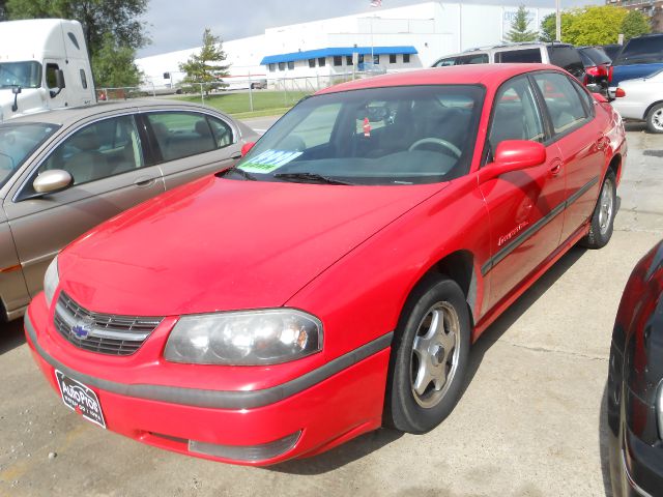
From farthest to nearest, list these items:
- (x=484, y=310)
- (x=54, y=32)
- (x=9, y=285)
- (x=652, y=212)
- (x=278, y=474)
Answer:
(x=54, y=32), (x=652, y=212), (x=9, y=285), (x=484, y=310), (x=278, y=474)

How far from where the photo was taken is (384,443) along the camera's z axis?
2676mm

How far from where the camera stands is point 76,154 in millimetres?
4465

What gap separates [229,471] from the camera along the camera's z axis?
2572 mm

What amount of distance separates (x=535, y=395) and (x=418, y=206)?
1162 millimetres

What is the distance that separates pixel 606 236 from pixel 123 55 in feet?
106

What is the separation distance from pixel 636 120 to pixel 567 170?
9265 mm

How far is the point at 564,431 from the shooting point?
104 inches

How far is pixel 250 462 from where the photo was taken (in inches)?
81.6

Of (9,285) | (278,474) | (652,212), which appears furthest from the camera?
(652,212)

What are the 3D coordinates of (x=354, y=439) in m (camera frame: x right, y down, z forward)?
(0.11, 0.86, 2.71)

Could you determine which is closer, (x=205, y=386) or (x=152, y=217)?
(x=205, y=386)

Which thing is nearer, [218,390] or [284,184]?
[218,390]

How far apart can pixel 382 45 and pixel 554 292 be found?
6828 centimetres

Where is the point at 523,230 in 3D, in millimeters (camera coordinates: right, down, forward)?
(1042, -98, 3244)

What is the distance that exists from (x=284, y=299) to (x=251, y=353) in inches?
8.4

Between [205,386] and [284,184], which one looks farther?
[284,184]

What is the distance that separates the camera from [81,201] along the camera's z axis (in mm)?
4297

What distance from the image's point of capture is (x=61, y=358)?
2379 millimetres

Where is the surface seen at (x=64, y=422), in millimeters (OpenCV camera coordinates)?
(-1341, 877, 3008)

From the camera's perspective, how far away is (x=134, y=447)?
2.76 m

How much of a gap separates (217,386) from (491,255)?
155 centimetres

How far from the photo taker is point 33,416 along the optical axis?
10.1 ft
